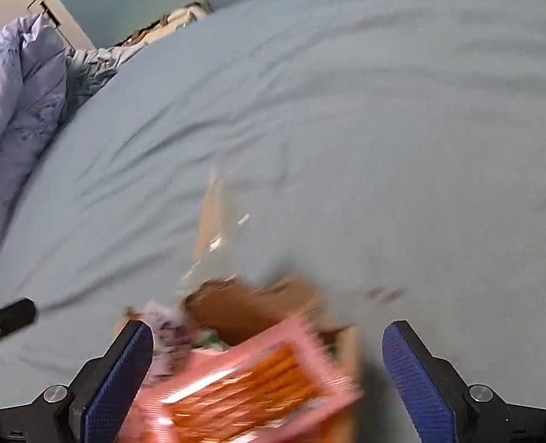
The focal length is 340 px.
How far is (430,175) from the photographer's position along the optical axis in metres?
0.228

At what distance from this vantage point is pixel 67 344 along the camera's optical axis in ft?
0.848

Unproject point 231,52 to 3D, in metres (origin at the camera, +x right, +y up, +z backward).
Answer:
(-0.066, 0.273, -0.499)

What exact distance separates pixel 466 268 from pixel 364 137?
141mm

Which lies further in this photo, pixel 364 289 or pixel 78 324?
pixel 78 324

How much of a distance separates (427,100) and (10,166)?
929mm

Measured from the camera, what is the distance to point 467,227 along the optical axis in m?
0.194

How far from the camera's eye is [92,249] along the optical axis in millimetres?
321

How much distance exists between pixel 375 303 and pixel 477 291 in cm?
6.2

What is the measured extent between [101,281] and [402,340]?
278 mm

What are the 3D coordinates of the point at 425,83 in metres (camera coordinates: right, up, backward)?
(0.149, 0.135, -0.289)

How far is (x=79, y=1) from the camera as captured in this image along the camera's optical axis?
4.739 feet

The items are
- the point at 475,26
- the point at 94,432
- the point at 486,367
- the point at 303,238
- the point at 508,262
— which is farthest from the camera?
the point at 475,26

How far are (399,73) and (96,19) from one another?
1982mm

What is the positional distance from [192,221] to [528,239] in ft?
0.849

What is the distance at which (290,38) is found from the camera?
0.450m

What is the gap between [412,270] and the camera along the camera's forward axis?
0.193 m

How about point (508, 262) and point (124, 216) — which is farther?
point (124, 216)

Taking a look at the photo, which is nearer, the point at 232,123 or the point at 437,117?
the point at 437,117

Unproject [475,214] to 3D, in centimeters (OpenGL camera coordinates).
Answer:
(13.3, 0.5, -19.7)

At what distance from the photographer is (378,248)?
0.690ft

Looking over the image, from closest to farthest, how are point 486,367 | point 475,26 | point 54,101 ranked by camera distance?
1. point 486,367
2. point 475,26
3. point 54,101

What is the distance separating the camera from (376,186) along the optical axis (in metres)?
0.240
